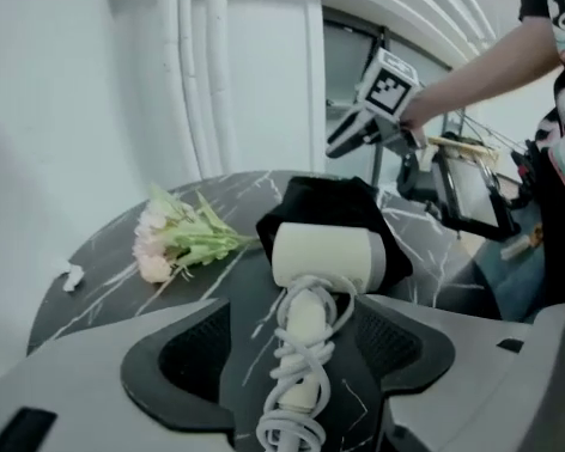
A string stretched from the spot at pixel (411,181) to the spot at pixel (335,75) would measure one thousand one hundred eighty-eight millimetres.
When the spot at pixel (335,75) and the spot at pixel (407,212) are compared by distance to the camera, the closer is the spot at pixel (407,212).
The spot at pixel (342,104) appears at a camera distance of one thousand five hundred seventy-four millimetres.
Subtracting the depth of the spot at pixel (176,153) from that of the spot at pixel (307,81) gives two hundred nine millimetres.
